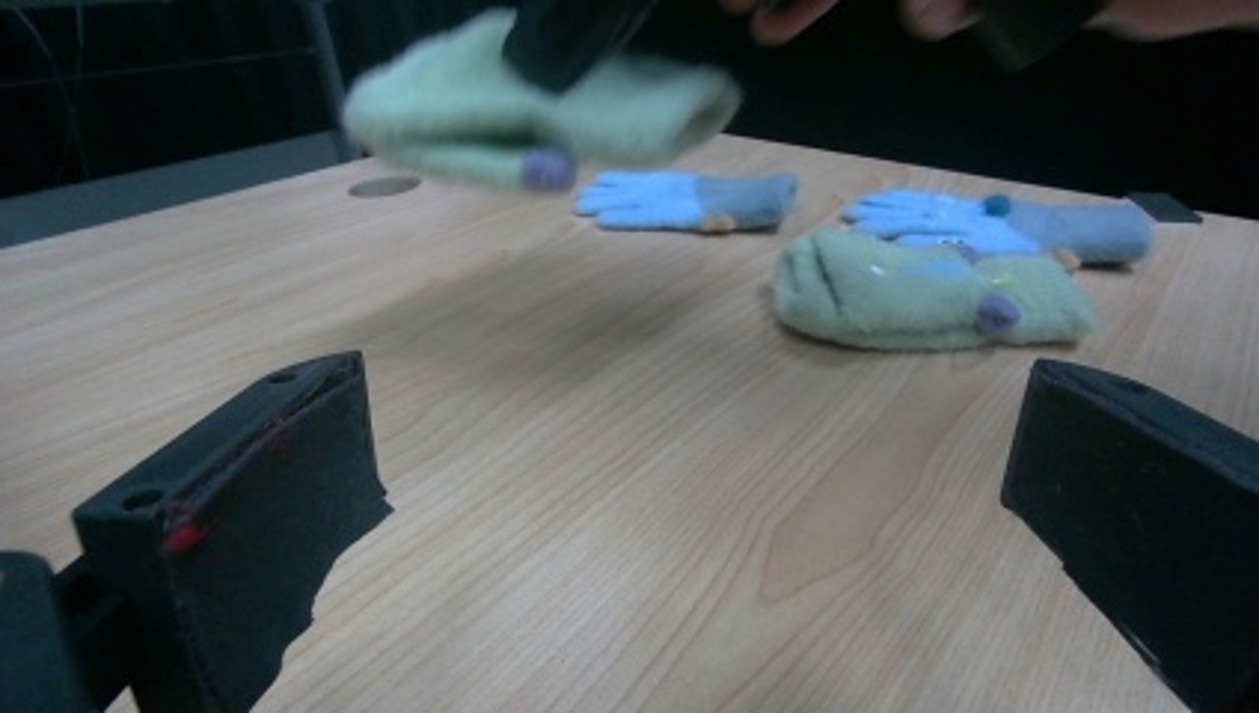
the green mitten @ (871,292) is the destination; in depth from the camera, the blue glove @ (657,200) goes closer
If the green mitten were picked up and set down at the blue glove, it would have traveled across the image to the left.
